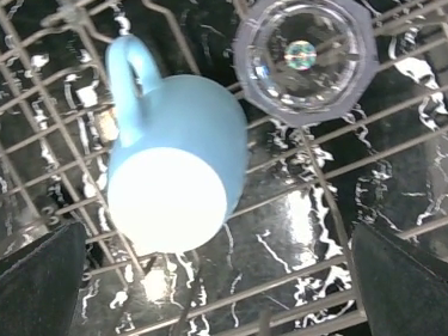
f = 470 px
Does the light blue mug at [179, 148] measure less than 1.3 in from side to side? Answer: nope
Can you tell how far the light blue mug at [179, 148] is from the camera in inches? Leave out the unit. Answer: 8.6
